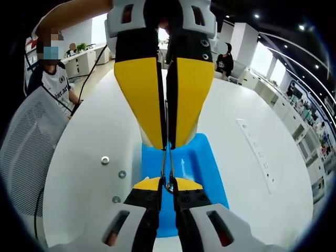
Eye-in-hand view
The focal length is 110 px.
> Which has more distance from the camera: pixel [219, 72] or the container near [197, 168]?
It would be pixel [219, 72].
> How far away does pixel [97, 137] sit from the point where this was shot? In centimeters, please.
Pixel [97, 137] sits about 22.7 centimeters away.
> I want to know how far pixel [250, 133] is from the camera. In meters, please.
0.323 meters or so.
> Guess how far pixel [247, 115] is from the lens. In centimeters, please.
It's roughly 40.4 centimeters from the lens.
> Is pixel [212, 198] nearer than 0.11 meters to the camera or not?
nope
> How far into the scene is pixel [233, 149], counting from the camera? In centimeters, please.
Estimated at 26.6 centimeters.
